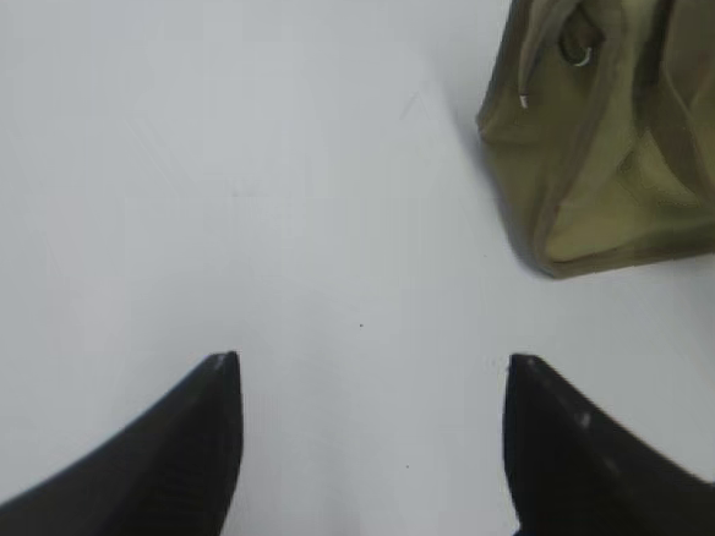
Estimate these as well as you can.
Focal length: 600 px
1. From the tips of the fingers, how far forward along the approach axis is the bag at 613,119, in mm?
Estimated 236 mm.
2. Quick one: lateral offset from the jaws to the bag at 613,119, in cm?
Should be 13.5 cm right.
